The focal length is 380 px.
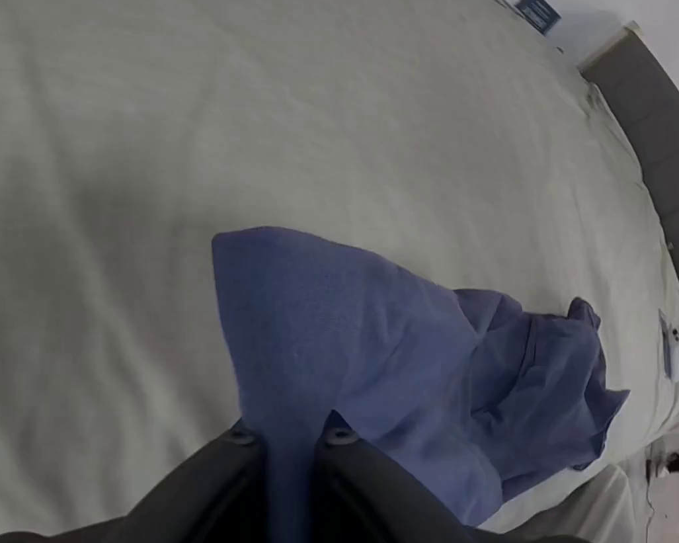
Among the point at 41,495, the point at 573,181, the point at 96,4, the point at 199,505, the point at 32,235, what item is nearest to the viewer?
the point at 199,505

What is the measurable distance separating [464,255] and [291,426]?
25.8 cm

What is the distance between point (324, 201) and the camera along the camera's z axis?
0.25 metres

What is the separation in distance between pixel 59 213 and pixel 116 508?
0.15 metres

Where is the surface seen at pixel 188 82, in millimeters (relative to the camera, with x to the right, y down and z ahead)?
(-102, -131, 223)

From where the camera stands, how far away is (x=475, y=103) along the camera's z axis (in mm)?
440

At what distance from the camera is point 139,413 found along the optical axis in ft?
0.51

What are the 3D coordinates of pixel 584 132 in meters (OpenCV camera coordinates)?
(0.586, -0.310, 0.728)

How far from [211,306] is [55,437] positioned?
0.11 metres

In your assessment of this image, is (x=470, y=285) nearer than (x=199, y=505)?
No

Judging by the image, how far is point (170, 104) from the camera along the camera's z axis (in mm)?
211

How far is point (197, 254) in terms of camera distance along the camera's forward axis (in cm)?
19.5

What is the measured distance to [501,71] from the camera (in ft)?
1.84

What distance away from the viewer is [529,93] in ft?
1.97

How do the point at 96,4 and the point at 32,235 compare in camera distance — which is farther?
the point at 96,4

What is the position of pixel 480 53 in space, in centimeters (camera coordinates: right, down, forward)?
(24.9, -36.1, 53.9)

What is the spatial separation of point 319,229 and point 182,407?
0.14 meters

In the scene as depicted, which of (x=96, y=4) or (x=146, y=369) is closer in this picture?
(x=146, y=369)

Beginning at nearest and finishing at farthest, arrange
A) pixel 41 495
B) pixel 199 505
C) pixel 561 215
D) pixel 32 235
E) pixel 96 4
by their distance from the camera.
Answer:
pixel 199 505 < pixel 41 495 < pixel 32 235 < pixel 96 4 < pixel 561 215

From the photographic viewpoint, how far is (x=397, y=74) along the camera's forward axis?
363mm

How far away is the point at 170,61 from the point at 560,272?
0.47m

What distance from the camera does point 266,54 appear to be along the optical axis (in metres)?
0.27

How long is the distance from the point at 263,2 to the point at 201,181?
222mm
